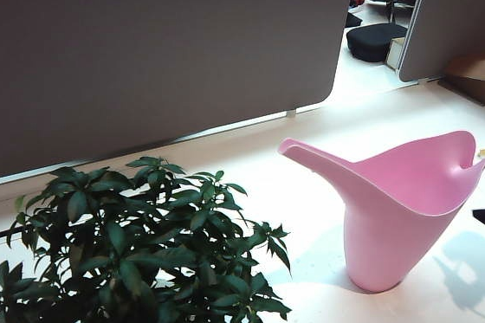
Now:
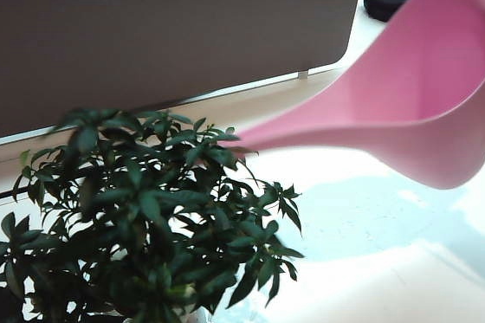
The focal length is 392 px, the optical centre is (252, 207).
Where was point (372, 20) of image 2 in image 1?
[357, 60]
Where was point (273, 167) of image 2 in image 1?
[263, 203]
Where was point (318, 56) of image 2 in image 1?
[304, 97]
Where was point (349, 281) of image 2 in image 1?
[341, 317]
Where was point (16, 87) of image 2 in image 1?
[12, 131]
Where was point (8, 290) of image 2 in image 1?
out of view
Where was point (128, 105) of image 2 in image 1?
[121, 145]
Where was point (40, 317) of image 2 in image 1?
out of view
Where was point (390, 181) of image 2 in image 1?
hidden
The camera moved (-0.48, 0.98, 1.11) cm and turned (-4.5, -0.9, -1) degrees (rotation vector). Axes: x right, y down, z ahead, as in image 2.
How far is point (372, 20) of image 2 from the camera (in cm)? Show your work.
Same point in image 1: (357, 60)
Lens distortion: small
Corrected for the turn = (357, 60) rotated by (4.5, 0.9, 1) degrees = (370, 25)
Shift in y = 25 - 20 = 5 px, too small to triangulate
Depth by eye ≈ 111.7 cm
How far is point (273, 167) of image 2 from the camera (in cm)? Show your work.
Same point in image 1: (263, 203)
Lens distortion: small
Corrected for the turn = (263, 203) rotated by (4.5, 0.9, 1) degrees = (270, 172)
Shift in y = 172 - 167 = 5 px, too small to triangulate
Depth by eye ≈ 70.8 cm
